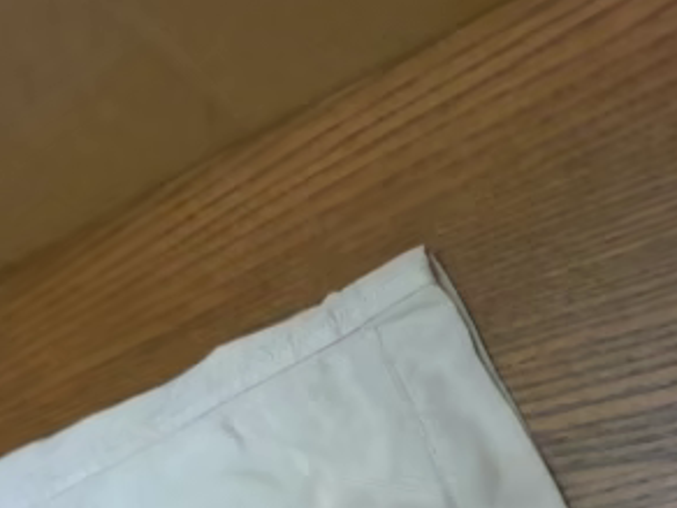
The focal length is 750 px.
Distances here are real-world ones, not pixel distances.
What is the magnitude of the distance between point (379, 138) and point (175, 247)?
0.322 ft

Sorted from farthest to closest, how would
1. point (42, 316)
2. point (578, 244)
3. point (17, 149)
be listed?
point (42, 316), point (17, 149), point (578, 244)

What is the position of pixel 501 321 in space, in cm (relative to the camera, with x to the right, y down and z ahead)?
(5.0, 2.1, 23.2)

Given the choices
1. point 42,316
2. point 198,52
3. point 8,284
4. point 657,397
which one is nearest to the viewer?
point 657,397

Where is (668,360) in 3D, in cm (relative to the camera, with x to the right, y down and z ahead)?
(8.8, 2.9, 20.4)

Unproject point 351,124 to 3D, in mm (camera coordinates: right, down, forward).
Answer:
(4, -50, 298)

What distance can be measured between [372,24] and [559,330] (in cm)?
13.6

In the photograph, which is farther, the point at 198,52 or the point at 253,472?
the point at 198,52

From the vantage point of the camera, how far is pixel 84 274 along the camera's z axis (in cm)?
33.8

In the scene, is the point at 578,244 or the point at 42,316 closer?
the point at 578,244

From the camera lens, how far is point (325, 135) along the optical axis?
0.302 m

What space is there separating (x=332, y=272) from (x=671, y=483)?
129 mm

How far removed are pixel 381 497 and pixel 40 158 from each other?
0.197m

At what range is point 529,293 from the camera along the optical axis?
23.2cm

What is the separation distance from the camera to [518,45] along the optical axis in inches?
10.85

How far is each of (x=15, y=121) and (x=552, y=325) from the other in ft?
0.701

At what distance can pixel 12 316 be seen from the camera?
0.352 meters

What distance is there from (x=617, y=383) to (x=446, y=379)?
50 millimetres

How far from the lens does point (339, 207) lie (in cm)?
28.2

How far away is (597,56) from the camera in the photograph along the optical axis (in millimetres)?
257

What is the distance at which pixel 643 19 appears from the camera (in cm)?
25.5

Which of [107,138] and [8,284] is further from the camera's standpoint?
[8,284]

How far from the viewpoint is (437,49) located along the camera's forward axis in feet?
0.963
